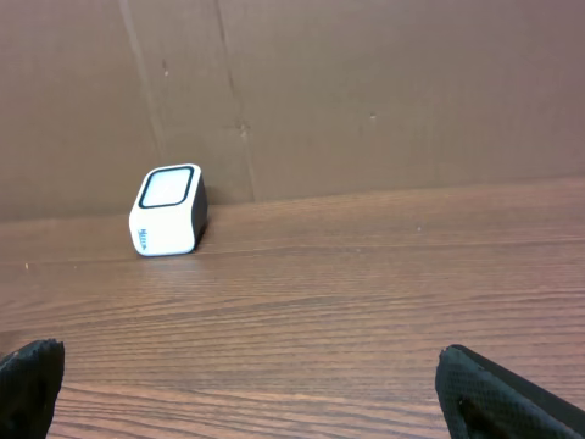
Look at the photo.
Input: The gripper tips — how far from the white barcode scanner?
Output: 437 millimeters
